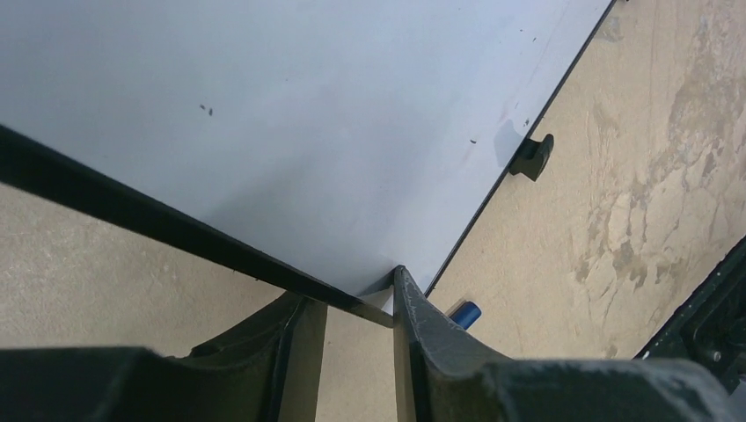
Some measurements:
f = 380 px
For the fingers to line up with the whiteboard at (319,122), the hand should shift 0.3 inches left.
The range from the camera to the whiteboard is 3.9 inches.
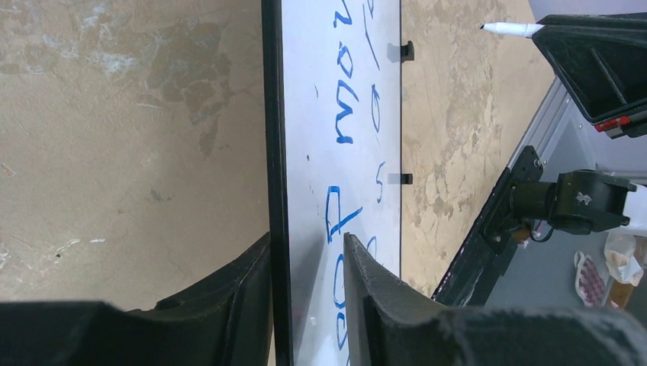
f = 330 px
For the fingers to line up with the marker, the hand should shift 5.9 inches right.
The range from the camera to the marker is 9.4 inches.
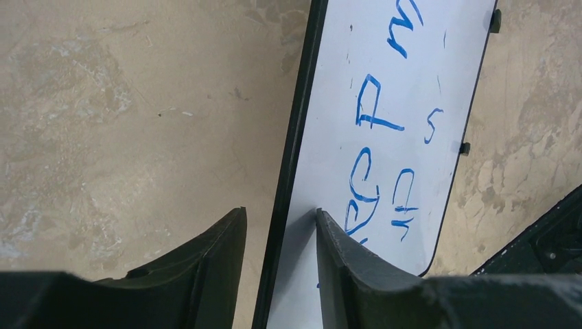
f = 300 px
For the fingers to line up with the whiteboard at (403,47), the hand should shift 3.0 inches right.
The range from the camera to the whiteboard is 7.2 inches.
